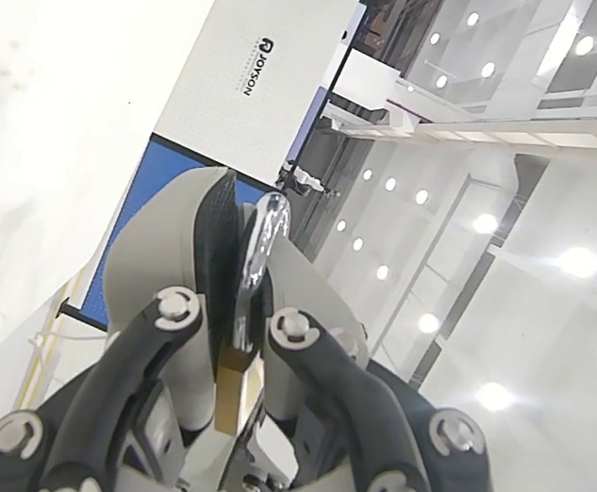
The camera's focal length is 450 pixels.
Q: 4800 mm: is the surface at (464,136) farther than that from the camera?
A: yes
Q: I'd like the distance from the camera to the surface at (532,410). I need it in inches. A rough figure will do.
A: Approximately 197 in.
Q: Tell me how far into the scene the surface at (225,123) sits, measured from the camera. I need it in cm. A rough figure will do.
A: It's 285 cm away.
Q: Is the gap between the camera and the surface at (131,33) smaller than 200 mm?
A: no
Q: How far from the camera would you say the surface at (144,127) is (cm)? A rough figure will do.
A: The surface at (144,127) sits about 55 cm away.
